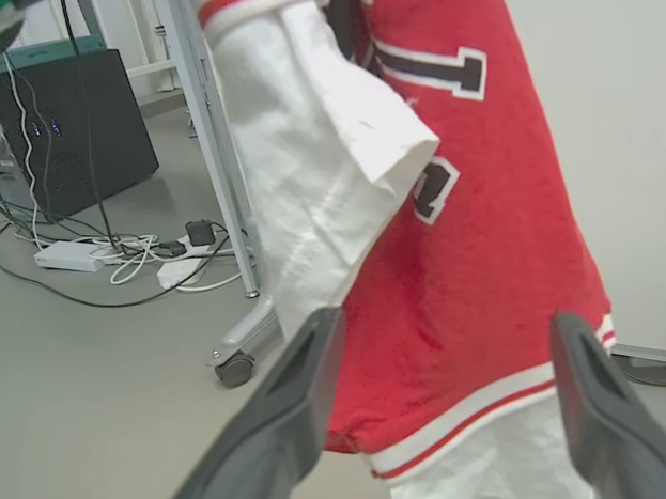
the surface at (612, 72) depth	56.8 centimeters
range to the surface at (37, 336)	125.1 centimeters
farther one between the surface at (349, 268) and the surface at (60, 113)	The surface at (60, 113)
which nearer the surface at (625, 106) vs the surface at (576, 275)	The surface at (576, 275)
the surface at (291, 249)–the surface at (37, 336) distance	127.8 centimeters
the surface at (291, 249) depth	14.6 centimeters
